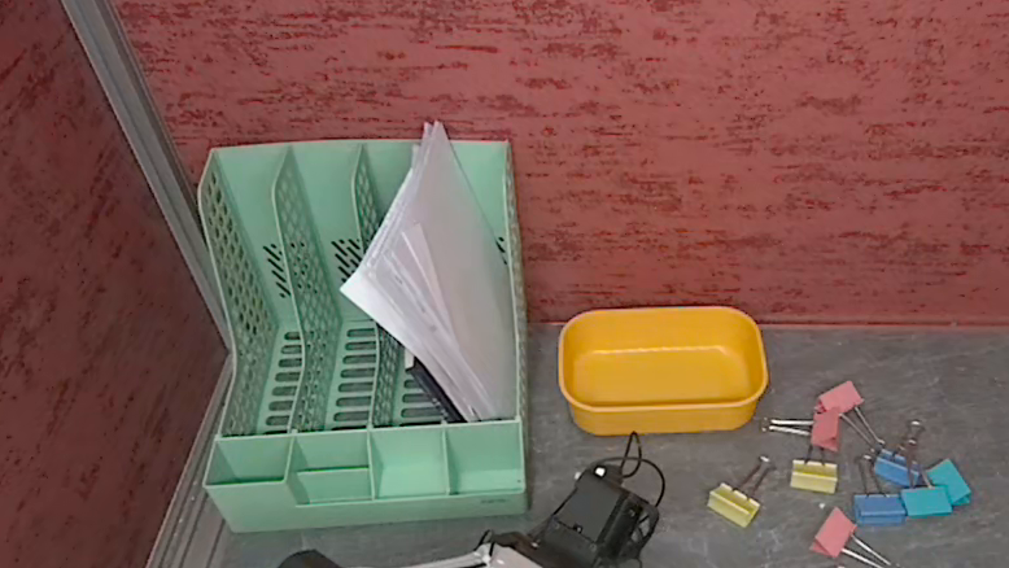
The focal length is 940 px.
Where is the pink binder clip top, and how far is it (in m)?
(844, 397), 1.138 m
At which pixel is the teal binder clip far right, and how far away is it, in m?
(949, 476), 1.059 m
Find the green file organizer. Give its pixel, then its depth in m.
(330, 416), 1.132 m
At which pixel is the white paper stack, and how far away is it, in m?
(435, 265), 0.952 m
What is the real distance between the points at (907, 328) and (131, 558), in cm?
97.8
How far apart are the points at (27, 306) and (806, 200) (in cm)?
81.1
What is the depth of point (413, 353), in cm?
94.7
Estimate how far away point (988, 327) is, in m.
1.27
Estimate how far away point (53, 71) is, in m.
0.89
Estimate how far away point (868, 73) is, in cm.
98.4
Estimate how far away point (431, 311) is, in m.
0.95
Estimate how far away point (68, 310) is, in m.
0.91
